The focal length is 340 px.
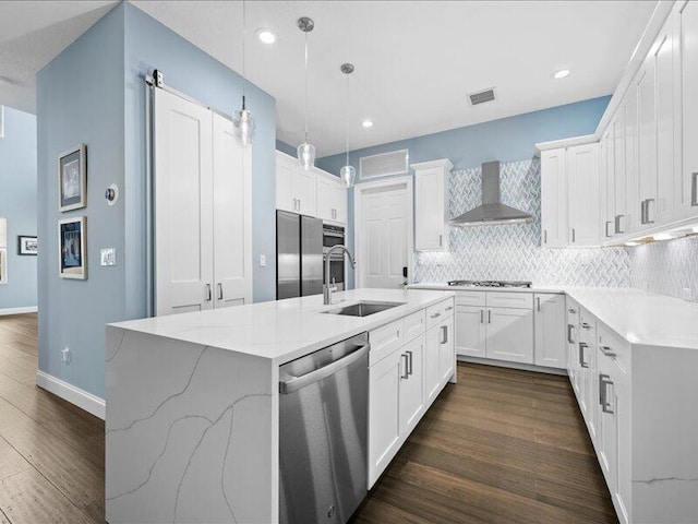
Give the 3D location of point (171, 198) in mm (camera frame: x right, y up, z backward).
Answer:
(-1330, 479, -2555)

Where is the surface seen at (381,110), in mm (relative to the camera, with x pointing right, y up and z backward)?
(383, 1800, -4059)

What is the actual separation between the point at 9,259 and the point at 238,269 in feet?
24.3

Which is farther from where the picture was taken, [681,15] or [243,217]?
[243,217]

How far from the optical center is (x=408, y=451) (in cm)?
208

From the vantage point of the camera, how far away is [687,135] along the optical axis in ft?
5.19

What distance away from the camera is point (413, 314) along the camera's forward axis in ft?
7.12

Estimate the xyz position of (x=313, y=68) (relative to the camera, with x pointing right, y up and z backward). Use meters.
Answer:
(-0.33, 1.80, -3.17)

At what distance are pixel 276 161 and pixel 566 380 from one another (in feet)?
12.7

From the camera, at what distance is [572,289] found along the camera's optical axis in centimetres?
347

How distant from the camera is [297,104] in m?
3.88

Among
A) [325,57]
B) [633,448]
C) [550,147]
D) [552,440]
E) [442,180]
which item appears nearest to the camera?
[633,448]

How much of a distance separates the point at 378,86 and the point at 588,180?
2.40 meters

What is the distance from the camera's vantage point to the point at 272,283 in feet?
12.1

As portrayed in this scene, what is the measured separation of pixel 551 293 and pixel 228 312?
125 inches

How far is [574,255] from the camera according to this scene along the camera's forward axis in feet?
12.9

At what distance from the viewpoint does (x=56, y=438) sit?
2.23m

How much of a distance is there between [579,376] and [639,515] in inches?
56.7

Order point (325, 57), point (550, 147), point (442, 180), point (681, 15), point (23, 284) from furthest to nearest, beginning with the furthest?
point (23, 284) > point (442, 180) > point (550, 147) > point (325, 57) > point (681, 15)

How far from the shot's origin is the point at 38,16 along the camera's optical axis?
244 centimetres

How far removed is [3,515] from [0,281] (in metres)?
8.00

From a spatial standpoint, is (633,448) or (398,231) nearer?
(633,448)

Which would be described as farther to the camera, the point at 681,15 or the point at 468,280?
the point at 468,280
